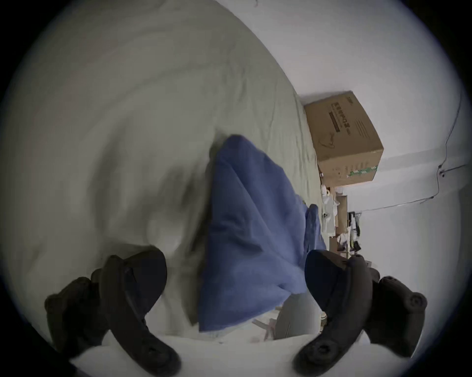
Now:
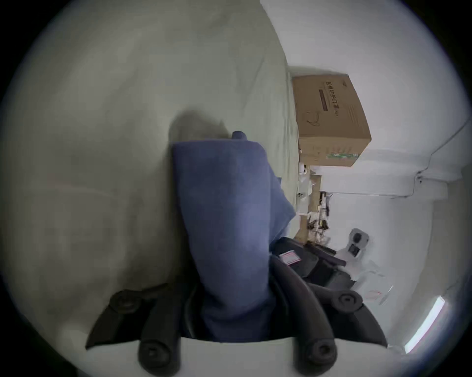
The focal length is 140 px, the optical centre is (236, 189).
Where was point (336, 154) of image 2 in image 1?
[355, 171]
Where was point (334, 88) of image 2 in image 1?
[342, 107]
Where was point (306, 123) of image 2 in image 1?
[323, 147]
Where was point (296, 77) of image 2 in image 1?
[307, 105]
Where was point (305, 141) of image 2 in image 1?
[324, 164]
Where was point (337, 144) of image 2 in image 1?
[353, 161]
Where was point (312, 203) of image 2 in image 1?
[340, 225]
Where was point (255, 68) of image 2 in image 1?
[269, 122]
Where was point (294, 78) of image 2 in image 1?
[305, 106]
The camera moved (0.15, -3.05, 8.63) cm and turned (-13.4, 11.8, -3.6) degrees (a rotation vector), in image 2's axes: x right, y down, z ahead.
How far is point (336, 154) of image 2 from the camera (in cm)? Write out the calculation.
Same point in image 1: (355, 171)
Lens distortion: too large to triangulate
Estimated depth ≈ 83.4 cm
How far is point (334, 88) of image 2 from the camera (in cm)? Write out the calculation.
Same point in image 1: (342, 107)
Lens distortion: too large to triangulate
Estimated depth ≈ 66.2 cm
